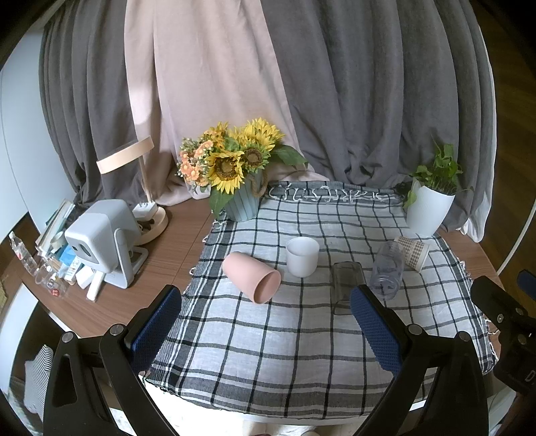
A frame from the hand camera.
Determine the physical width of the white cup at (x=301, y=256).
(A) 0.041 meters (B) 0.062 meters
B
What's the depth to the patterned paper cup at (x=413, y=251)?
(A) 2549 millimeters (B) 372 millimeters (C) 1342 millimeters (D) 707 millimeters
B
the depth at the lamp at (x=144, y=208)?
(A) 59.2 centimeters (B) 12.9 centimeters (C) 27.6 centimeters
A
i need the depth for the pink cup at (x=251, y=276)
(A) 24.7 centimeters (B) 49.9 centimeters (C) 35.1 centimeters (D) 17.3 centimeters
C
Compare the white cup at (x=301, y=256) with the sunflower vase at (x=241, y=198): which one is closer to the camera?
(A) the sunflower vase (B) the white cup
B
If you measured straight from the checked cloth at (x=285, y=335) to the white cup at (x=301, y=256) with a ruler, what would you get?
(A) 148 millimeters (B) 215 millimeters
A
